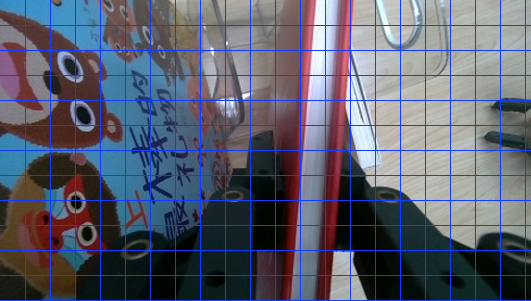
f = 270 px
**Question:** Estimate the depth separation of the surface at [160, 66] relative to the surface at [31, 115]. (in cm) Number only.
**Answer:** 9.9

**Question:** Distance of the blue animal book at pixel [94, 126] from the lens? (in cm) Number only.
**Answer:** 10.3

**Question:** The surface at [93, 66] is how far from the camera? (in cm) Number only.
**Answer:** 11.1

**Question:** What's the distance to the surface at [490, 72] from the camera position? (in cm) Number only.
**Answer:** 41.3

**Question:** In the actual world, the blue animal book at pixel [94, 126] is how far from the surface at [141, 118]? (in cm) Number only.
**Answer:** 3.5

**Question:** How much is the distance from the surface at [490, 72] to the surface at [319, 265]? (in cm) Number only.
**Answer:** 49.7

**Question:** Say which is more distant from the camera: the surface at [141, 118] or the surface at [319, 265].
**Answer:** surface at [141, 118]

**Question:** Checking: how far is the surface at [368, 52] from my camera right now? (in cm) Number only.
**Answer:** 35.7

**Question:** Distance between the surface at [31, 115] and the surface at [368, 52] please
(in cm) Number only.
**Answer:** 36.5

